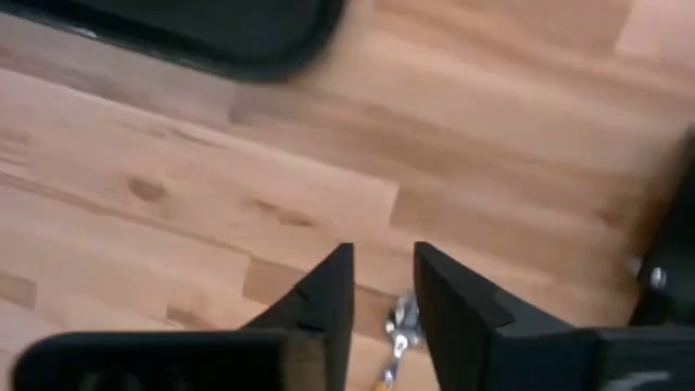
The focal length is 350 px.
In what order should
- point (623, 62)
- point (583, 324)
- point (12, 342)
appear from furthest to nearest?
1. point (12, 342)
2. point (583, 324)
3. point (623, 62)

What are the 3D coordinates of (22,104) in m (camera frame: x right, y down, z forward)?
(-0.281, -0.077, 0.295)

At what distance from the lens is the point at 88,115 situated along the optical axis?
0.955 feet

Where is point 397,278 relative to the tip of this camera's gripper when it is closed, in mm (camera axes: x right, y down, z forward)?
(25, 49, 180)

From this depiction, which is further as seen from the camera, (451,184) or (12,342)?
(12,342)

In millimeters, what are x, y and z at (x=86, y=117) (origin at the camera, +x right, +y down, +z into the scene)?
(-224, -65, 292)

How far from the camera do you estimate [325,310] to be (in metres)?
0.064

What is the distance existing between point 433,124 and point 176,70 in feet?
0.675

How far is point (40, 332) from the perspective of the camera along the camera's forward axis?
13.25 inches

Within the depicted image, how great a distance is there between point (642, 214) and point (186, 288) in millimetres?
374

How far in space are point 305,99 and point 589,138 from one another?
0.211 metres

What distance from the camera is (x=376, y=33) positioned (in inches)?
10.09

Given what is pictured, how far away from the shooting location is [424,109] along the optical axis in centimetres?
26.3

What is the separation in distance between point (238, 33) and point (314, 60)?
61 mm

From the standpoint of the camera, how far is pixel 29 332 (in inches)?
13.30

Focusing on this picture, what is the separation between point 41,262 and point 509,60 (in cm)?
43.6

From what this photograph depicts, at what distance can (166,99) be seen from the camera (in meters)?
0.282

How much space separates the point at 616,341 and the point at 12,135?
42.3 cm

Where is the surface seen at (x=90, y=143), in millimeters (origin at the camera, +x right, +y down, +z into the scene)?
(-223, -44, 296)

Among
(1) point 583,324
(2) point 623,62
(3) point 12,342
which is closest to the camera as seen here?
(2) point 623,62

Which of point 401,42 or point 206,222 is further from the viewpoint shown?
point 206,222

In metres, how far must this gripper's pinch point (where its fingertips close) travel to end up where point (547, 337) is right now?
0.062

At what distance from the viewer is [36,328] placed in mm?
336

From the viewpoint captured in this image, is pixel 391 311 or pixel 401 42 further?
pixel 391 311

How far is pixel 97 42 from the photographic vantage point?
279 millimetres

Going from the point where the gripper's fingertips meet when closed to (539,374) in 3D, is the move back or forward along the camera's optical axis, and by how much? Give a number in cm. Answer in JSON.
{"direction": "back", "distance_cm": 6.3}

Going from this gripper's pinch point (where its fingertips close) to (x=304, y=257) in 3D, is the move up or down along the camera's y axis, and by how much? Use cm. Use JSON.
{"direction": "down", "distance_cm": 3.3}
